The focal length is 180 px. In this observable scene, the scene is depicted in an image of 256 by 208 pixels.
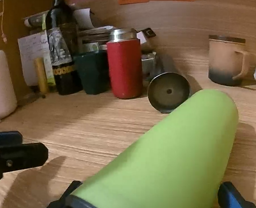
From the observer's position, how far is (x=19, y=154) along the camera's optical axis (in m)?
0.106

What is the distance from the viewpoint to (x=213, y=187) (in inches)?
3.17

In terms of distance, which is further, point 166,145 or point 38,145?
point 38,145

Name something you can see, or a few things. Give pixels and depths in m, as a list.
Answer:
- tall green cup [163, 172]: 0.072 m

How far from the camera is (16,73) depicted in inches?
17.57

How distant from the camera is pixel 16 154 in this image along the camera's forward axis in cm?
10.4

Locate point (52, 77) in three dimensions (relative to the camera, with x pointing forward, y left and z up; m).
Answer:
(0.436, 0.202, 0.076)

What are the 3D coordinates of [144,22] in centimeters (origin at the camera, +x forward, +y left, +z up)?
(46.4, -3.9, 23.5)

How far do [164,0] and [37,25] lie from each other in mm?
357

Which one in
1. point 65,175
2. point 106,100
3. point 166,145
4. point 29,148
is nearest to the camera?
point 166,145

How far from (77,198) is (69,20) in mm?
396

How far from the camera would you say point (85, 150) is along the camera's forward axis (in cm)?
19.6

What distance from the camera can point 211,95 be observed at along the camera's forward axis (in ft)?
0.508

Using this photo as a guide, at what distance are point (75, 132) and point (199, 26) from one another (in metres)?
0.399

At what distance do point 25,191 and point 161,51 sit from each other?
0.457 metres

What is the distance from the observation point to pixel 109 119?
0.858 feet

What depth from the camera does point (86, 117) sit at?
279 mm

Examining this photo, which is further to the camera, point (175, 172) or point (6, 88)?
point (6, 88)
